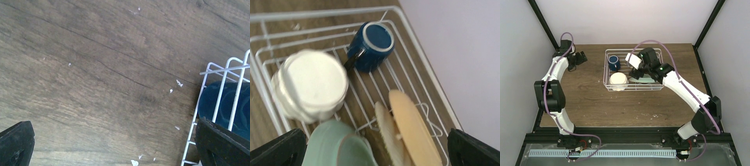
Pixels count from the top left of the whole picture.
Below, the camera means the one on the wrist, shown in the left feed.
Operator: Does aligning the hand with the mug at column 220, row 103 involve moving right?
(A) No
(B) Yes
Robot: B
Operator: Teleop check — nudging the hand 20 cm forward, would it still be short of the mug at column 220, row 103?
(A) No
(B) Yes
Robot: A
